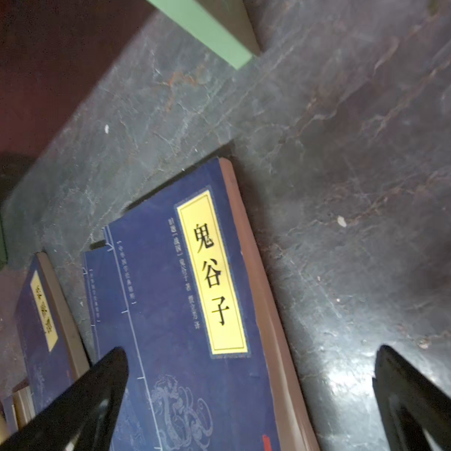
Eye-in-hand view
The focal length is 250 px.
Q1. If a laser pointer held at the labelled book near (52, 346) put its dot on the navy book near (182, 303), in which direction across the image was it shining, left or right?
A1. Right

Q2. When laying out callouts, which side of the navy book near (182, 303), right or left, is nearer the gripper?
A2. Right

Q3. For a time-of-flight sensor at the lens, would the navy book near (182, 303) or the labelled book near (52, 346) return its echo later? Answer the navy book near (182, 303) or the labelled book near (52, 346).
A3. The labelled book

Q4. If the camera image were mistakenly flipped horizontally, would the labelled book near (52, 346) appear to the right or left of the gripper?
A4. Right

